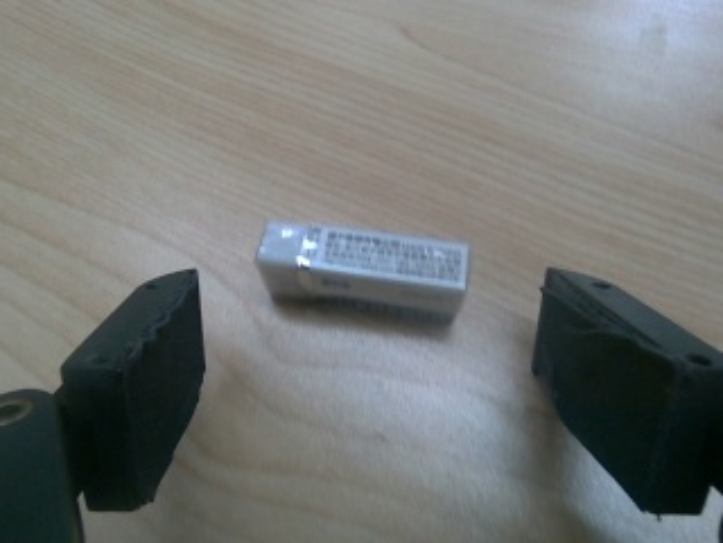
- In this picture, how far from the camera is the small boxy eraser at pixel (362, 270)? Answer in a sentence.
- The camera sees the small boxy eraser at pixel (362, 270) at a depth of 9.8 cm.
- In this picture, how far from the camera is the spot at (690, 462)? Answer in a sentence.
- The camera sees the spot at (690, 462) at a depth of 6.6 cm.
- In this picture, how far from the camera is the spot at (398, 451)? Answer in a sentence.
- The camera sees the spot at (398, 451) at a depth of 10.0 cm.
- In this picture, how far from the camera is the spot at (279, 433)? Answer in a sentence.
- The camera sees the spot at (279, 433) at a depth of 10.2 cm.
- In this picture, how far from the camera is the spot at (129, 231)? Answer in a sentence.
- The camera sees the spot at (129, 231) at a depth of 12.6 cm.
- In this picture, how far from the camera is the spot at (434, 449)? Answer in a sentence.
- The camera sees the spot at (434, 449) at a depth of 10.0 cm.
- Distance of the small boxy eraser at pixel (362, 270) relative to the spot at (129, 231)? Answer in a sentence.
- The 3D distance between the spot at (129, 231) and the small boxy eraser at pixel (362, 270) comes to 6.8 cm.
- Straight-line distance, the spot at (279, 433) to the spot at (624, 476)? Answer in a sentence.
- The segment joining the spot at (279, 433) and the spot at (624, 476) has a length of 6.3 cm.
